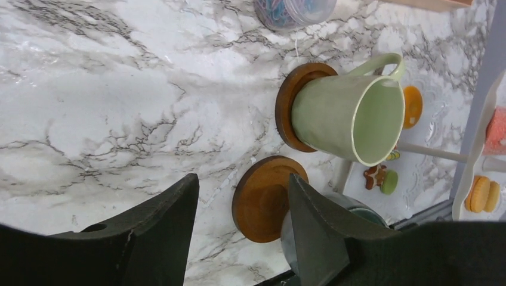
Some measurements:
Q1. A stop to keep the pale green mug from being shoved away by the gripper should go on which side of the pale green mug, left or right, in the camera's view?
A) right B) left
A1. A) right

Q2. From the camera's view, if a tape measure were pulled out from the pale green mug to reach the gripper, which way would it extend, left or right?
A) left B) right
A2. A) left

